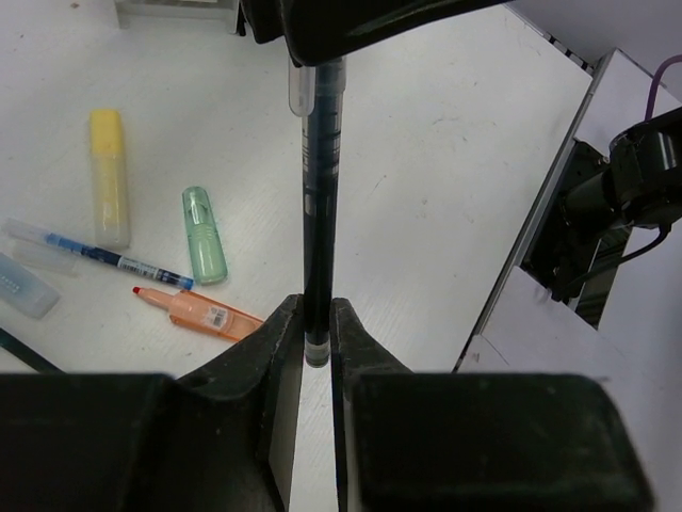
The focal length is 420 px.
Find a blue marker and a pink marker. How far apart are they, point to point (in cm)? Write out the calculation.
Blue marker: pixel (19, 229), depth ≈ 31.7 cm
Pink marker: pixel (193, 309), depth ≈ 32.6 cm
Offset across the image ≈ 14.5 cm
Depth offset = 32.6 − 31.7 = 0.9 cm
Total distance = √(offset across the image² + depth offset²) = √(14.5² + 0.9²) = 14.5 cm
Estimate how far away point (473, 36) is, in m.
0.520
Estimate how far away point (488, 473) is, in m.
0.034
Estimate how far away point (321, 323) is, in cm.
14.1
